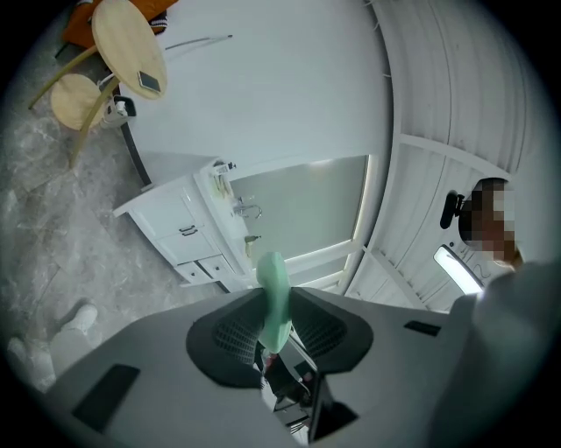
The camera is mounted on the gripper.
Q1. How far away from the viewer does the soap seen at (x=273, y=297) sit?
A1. Roughly 4.0 inches

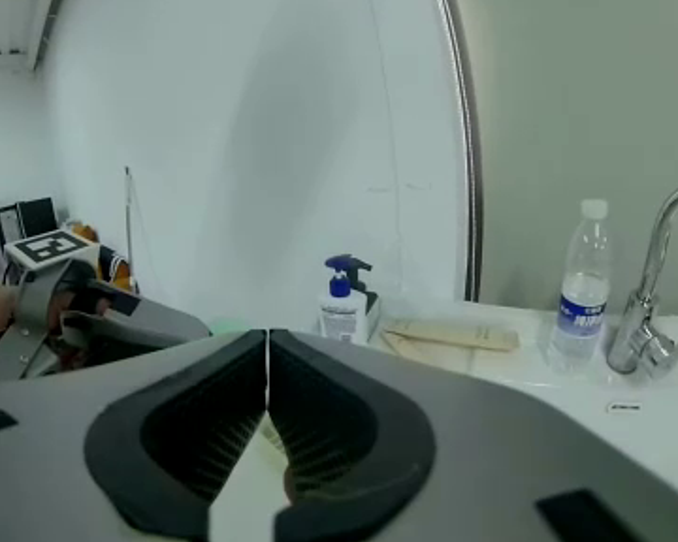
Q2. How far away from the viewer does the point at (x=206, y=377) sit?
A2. Roughly 3.0 inches

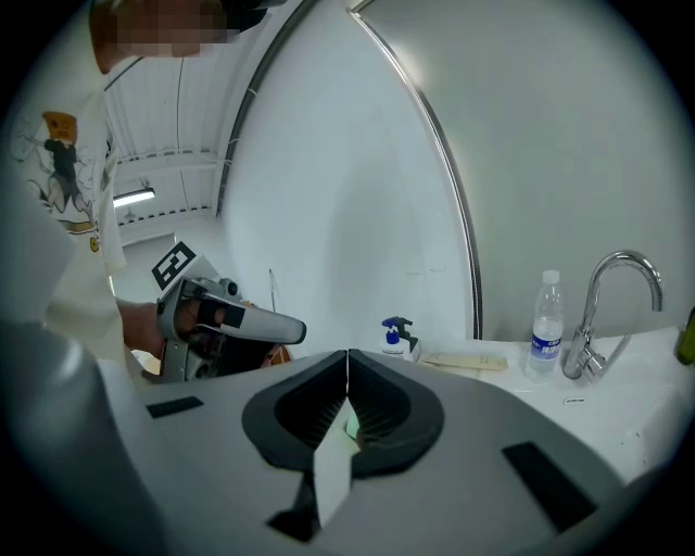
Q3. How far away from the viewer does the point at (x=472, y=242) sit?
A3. Roughly 16.8 inches

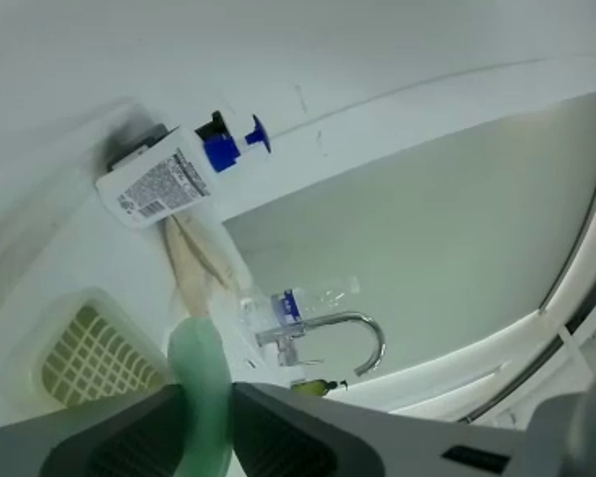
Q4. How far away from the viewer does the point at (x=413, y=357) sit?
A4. Roughly 52.5 inches

